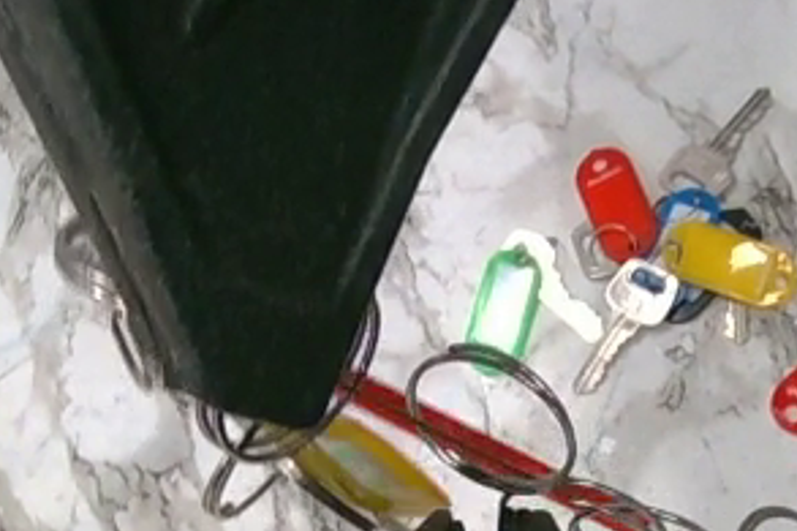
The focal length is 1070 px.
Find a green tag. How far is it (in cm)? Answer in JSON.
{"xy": [504, 311], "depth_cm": 39.6}
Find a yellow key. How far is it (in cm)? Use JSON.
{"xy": [752, 270], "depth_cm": 37.0}
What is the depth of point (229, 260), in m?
0.091
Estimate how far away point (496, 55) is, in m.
0.427
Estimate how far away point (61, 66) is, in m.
0.079
